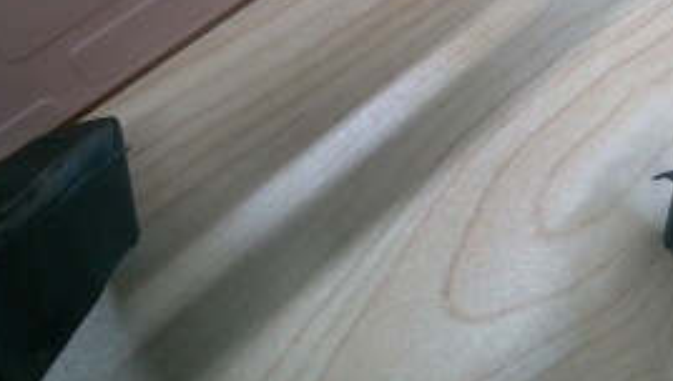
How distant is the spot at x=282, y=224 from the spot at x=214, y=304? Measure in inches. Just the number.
0.7
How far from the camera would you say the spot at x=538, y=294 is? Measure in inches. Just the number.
3.6
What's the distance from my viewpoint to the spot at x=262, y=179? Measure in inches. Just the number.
3.9
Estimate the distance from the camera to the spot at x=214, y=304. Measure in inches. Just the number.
3.7
